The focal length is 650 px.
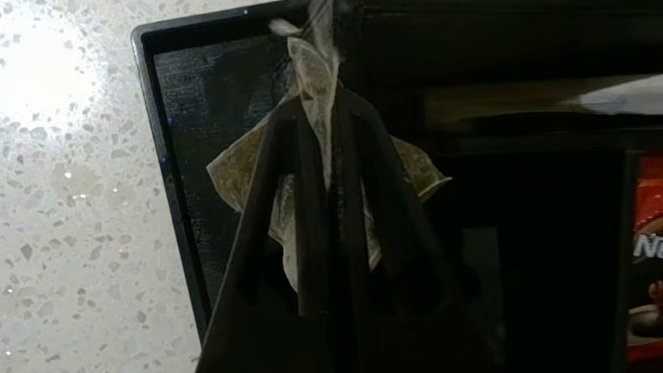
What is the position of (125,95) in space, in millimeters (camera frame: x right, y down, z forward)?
(-72, -32, 216)

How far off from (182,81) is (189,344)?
3.57 inches

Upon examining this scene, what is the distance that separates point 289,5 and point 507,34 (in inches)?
3.91

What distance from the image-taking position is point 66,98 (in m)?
0.210

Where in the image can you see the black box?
[527,35]

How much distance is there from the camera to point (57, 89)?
0.210 meters

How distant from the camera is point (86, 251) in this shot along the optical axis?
0.209 metres

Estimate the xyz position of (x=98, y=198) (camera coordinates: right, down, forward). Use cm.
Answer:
(-7.9, 0.4, 21.1)

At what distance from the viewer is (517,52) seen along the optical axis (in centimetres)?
16.5

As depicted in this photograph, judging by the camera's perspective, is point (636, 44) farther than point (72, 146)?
No

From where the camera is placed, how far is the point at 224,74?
22.6cm

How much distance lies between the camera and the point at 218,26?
221 millimetres

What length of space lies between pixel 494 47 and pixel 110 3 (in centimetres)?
13.4

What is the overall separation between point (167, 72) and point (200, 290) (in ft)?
0.252

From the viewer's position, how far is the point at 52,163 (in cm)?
20.8

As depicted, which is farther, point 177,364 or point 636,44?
point 177,364

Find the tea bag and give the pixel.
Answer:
(242, 166)

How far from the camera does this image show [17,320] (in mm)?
202
